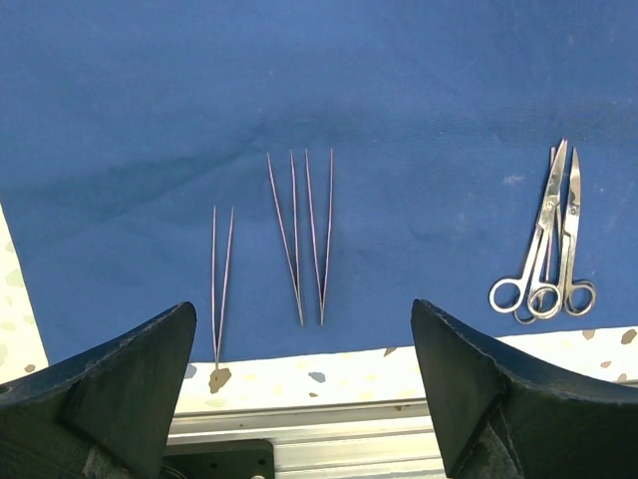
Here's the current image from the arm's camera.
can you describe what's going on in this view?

a blue cloth is spread over a pale speckled surface, with some thin metal tweezer-like tools laid out on it and a cluster of scissors off to one side. two dark gripper fingers reach in from the bottom, and there's a metal rail along the lower edge.

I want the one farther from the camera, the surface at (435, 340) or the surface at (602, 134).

The surface at (602, 134).

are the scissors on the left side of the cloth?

no, they're on the right side

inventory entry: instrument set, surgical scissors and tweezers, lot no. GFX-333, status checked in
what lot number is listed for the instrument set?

GFX-333

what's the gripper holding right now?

nothing, it's empty

